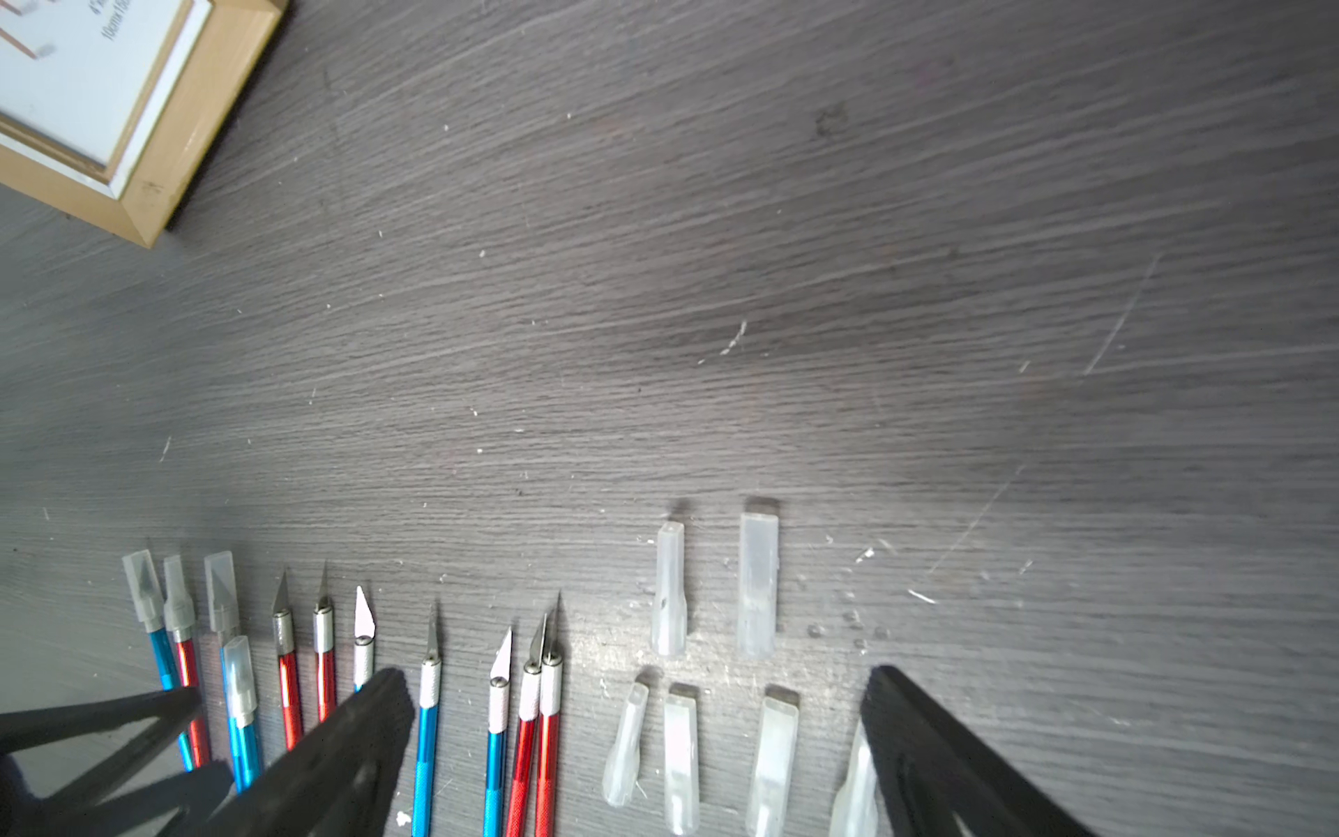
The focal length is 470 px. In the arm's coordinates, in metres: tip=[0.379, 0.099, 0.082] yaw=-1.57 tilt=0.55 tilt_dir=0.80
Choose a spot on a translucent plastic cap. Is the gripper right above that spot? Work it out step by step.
Translucent plastic cap: pixel (760, 527)
Where the gripper would land: (733, 565)
Gap right in the picture ≈ 0.009 m
Gap up in the picture ≈ 0.015 m
Picture right, in the arm's axes = (cos(yaw), sin(yaw)) = (cos(-1.57), sin(-1.57)) = (0.001, -1.000)
Picture up, in the arm's axes = (-sin(yaw), cos(yaw)) = (1.000, 0.001)
Move = gap right × picture right + gap up × picture up = 0.009 × (0.001, -1.000) + 0.015 × (1.000, 0.001) = (0.015, -0.009) m
Target = tip + move = (0.379, 0.099) + (0.015, -0.009) = (0.394, 0.090) m
Distance to move = √(0.015² + (-0.009)²) = 0.017 m
Lined up (within 0.02 m)? 0.017 < 0.02, so yes
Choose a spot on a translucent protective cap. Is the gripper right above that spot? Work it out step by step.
Translucent protective cap: pixel (671, 605)
Where the gripper would land: (733, 565)
Gap right in the picture ≈ -0.019 m
Gap up in the picture ≈ -0.013 m
Picture right, in the arm's axes = (cos(yaw), sin(yaw)) = (cos(-1.57), sin(-1.57)) = (0.001, -1.000)
Picture up, in the arm's axes = (-sin(yaw), cos(yaw)) = (1.000, 0.001)
Move = gap right × picture right + gap up × picture up = -0.019 × (0.001, -1.000) + (-0.013) × (1.000, 0.001) = (-0.013, 0.019) m
Target = tip + move = (0.379, 0.099) + (-0.013, 0.019) = (0.366, 0.118) m
Distance to move = √((-0.013)² + 0.019²) = 0.023 m
Lined up (within 0.02 m)? 0.023 ≥ 0.02, so no
